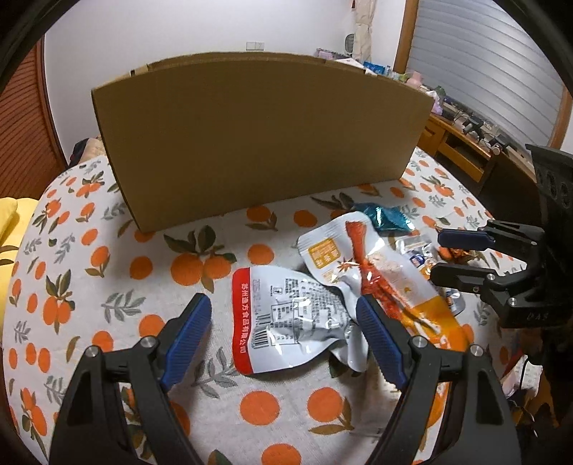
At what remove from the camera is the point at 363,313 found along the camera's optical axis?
0.104 metres

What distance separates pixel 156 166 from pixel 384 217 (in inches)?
7.32

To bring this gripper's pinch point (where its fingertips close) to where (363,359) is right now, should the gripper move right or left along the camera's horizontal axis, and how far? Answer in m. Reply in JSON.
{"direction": "right", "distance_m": 0.044}

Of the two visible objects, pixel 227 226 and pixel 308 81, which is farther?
pixel 227 226

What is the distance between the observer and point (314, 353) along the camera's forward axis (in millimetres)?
103

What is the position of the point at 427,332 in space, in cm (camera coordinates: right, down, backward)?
(9.2, 6.1, -11.0)

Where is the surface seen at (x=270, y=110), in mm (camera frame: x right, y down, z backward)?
(-10, -82, -125)

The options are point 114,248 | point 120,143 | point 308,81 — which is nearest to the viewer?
point 120,143

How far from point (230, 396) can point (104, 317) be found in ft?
0.333

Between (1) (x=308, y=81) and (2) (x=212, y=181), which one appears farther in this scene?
(2) (x=212, y=181)

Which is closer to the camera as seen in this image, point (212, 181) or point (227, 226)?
point (212, 181)

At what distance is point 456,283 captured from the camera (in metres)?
0.121

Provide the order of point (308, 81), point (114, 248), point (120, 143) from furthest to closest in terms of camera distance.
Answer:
point (114, 248) > point (308, 81) > point (120, 143)

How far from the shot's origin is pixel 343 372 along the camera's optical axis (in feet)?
0.357

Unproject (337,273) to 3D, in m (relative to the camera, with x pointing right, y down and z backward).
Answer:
(0.034, 0.024, -0.141)

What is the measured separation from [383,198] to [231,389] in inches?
8.92

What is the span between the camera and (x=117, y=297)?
118 mm

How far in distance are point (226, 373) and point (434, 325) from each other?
0.134 meters

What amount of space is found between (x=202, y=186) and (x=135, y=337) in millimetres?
115

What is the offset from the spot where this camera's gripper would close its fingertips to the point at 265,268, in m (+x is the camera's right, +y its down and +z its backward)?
(-0.012, -0.015, -0.009)

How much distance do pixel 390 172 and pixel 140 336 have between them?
0.966 feet

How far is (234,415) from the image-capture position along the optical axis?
0.284 feet

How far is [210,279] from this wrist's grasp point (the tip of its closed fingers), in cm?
5.1

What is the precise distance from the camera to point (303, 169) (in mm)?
182

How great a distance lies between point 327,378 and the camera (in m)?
0.106

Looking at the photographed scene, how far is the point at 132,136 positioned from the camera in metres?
0.097

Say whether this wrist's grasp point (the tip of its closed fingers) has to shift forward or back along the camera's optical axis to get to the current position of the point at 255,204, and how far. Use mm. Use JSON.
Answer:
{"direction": "forward", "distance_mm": 60}
